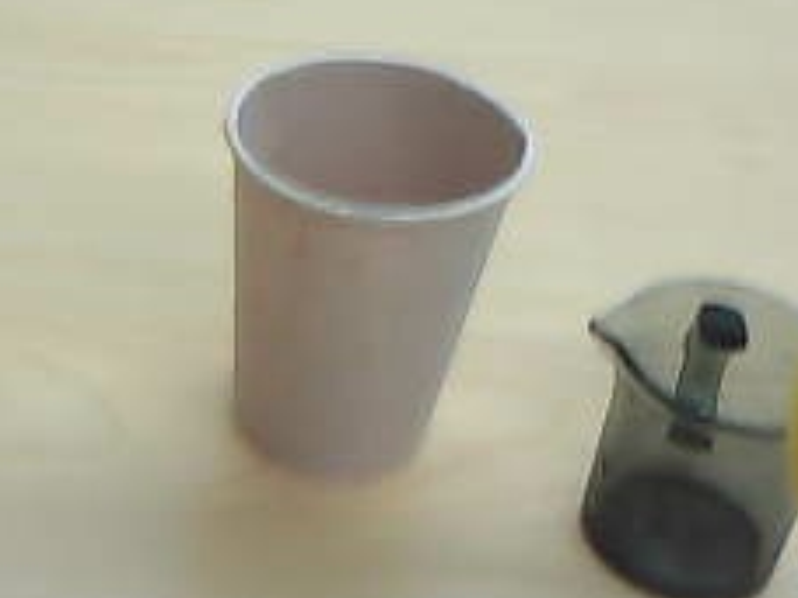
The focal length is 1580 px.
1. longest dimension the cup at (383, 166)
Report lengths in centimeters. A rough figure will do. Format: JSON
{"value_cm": 11}
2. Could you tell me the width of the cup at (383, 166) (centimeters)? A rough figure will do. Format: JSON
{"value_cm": 6}
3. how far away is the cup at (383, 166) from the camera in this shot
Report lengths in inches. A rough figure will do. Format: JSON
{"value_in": 16}
